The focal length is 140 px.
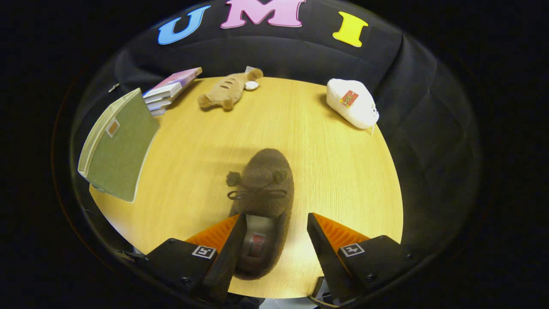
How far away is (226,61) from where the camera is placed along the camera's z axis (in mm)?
473

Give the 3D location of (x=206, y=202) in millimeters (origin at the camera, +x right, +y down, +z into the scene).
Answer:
(-134, 90, 227)

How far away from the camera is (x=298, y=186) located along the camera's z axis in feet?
0.86

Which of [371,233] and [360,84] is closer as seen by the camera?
[371,233]

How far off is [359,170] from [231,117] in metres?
0.36

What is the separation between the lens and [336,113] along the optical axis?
0.40 m

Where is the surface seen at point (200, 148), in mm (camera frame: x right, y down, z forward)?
(-179, -31, 289)

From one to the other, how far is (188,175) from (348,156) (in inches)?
14.28

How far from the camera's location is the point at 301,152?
30.2cm

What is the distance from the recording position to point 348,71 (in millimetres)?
482

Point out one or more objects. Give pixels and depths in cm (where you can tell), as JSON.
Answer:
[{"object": "white plush", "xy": [351, 104], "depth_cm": 27.1}, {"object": "round wooden worktop", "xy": [334, 171], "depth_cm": 28.3}, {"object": "tan plush toy", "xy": [227, 90], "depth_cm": 33.4}, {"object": "brown furry shoe", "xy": [263, 193]}, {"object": "storage box", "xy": [118, 146]}]

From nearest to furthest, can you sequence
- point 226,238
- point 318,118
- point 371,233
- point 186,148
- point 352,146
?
point 226,238
point 371,233
point 186,148
point 352,146
point 318,118

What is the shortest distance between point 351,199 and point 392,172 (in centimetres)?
18.4

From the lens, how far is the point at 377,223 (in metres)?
0.22

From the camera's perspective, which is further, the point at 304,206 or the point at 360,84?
the point at 360,84

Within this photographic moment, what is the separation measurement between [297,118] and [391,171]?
0.32 m

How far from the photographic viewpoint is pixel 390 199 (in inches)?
10.00

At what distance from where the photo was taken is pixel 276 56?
0.45 m
